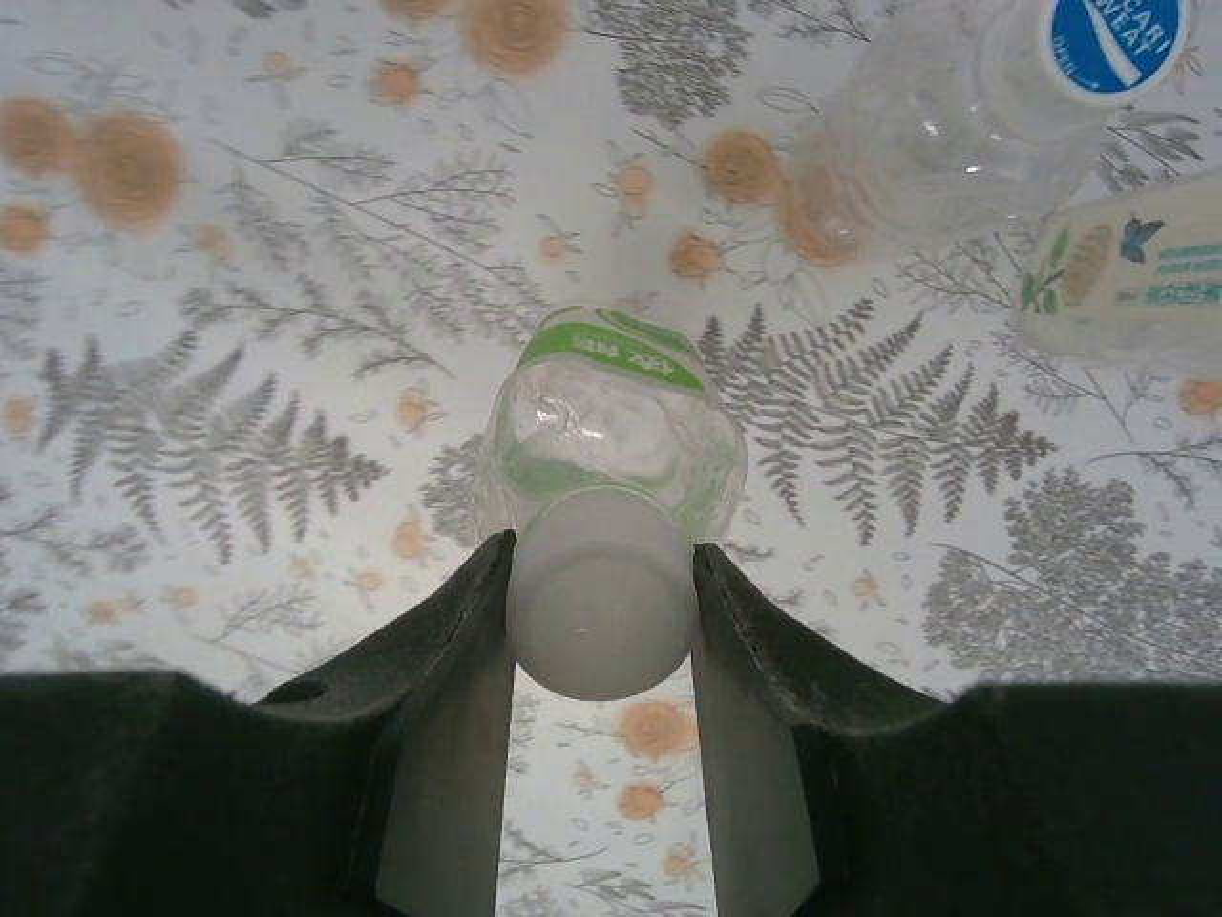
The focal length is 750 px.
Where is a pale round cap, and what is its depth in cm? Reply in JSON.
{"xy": [600, 606], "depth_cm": 12.4}
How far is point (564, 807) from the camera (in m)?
0.358
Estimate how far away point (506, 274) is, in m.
0.313
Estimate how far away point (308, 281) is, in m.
0.317
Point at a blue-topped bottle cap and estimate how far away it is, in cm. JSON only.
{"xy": [1110, 48], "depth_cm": 14.2}
